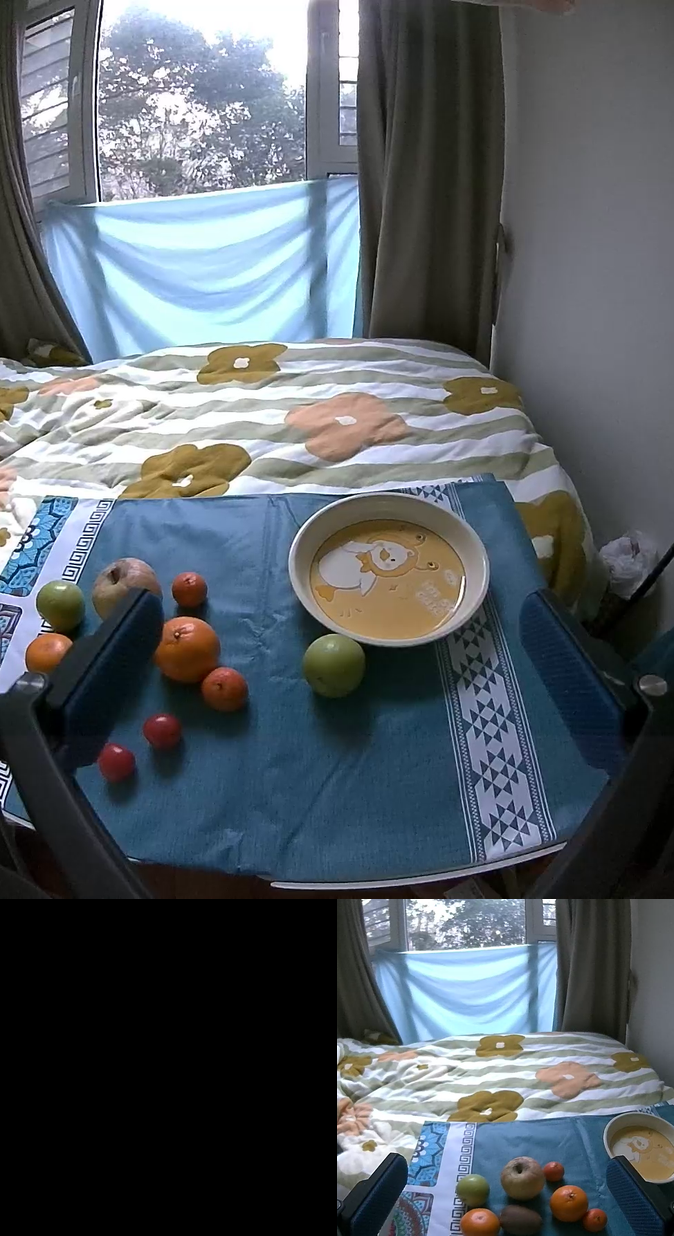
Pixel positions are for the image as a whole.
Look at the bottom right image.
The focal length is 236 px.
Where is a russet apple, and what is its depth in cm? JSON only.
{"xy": [522, 1177], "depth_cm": 34.2}
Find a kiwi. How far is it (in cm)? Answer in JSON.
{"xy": [520, 1220], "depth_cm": 30.4}
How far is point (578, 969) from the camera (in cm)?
133.7
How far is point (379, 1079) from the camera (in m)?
1.049
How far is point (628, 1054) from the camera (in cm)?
119.4
